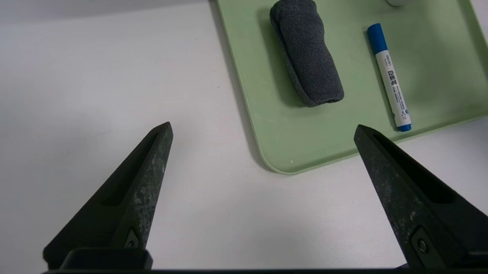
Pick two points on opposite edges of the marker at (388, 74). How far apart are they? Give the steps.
True size ~ 14.4 cm
Opposite edges: (373, 25), (406, 131)
Apparent size = sqrt((406 - 373)**2 + (131 - 25)**2) = 111 px
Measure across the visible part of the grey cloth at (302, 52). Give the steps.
True size ~ 4.5 cm
Opposite edges: (284, 58), (325, 45)
Apparent size = sqrt((325 - 284)**2 + (58 - 45)**2) = 43 px
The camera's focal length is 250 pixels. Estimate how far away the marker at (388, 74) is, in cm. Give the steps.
Distance from the camera = focal length * true size / apparent size = 250 * 14.4 / 111 = 32.4 cm
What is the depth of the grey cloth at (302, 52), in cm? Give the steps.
Distance from the camera = focal length * true size / apparent size = 250 * 4.5 / 43 = 26.2 cm
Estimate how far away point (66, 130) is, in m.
0.24
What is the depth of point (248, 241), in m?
0.26
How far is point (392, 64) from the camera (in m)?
0.31
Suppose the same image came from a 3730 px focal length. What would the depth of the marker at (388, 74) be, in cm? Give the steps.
Distance from the camera = focal length * true size / apparent size = 3730 * 14.4 / 111 = 483.9 cm
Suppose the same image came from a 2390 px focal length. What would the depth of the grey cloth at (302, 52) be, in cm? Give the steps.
Distance from the camera = focal length * true size / apparent size = 2390 * 4.5 / 43 = 250.1 cm
